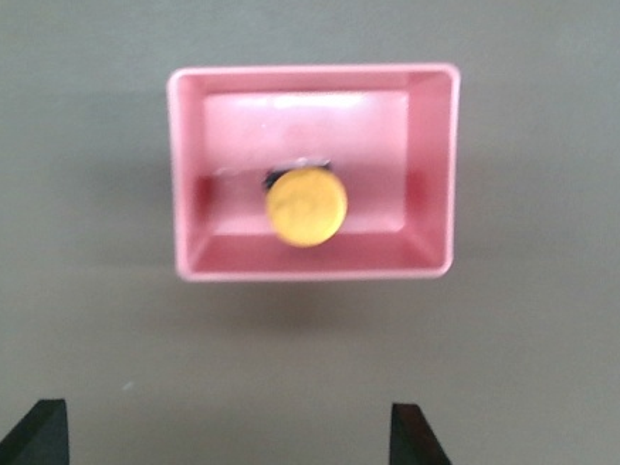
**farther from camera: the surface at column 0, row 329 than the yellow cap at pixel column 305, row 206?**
Yes.

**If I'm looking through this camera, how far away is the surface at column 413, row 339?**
I'd say 379 mm.

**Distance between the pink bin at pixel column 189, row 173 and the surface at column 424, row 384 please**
About 219 mm apart.

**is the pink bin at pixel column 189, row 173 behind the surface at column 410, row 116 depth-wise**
No.

